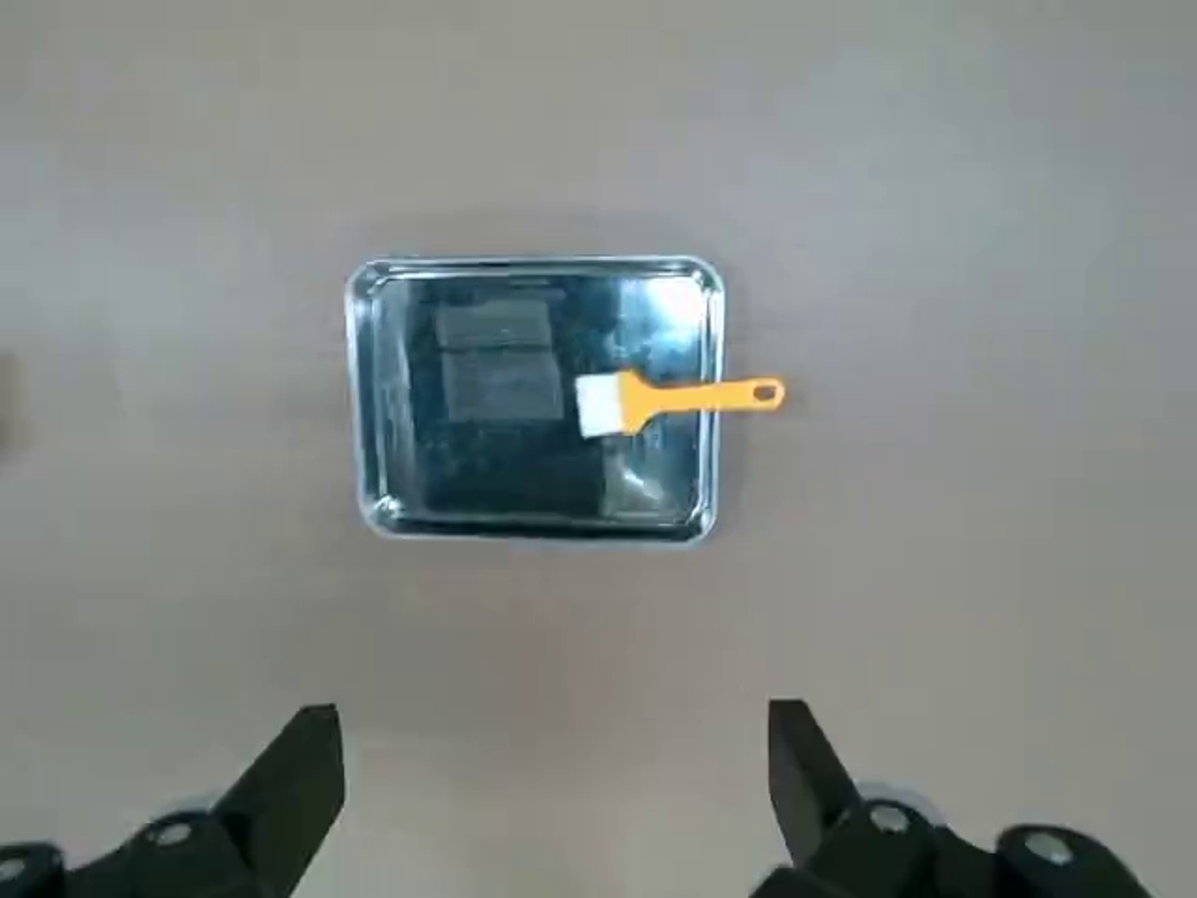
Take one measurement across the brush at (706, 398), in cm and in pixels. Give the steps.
Real size ≈ 14.7 cm
Edges: (579, 405), (784, 395)
Size in the image = √((784 − 579)² + (405 − 395)²) = 205 px
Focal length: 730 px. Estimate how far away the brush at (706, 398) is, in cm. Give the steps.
Depth = focal length × real size / size in the image = 730 × 14.7 / 205 = 52.3 cm
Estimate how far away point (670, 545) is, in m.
0.53
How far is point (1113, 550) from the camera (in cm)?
51.4
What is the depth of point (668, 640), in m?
0.56
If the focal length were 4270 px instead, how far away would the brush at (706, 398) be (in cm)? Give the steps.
Depth = focal length × real size / size in the image = 4270 × 14.7 / 205 = 306.2 cm
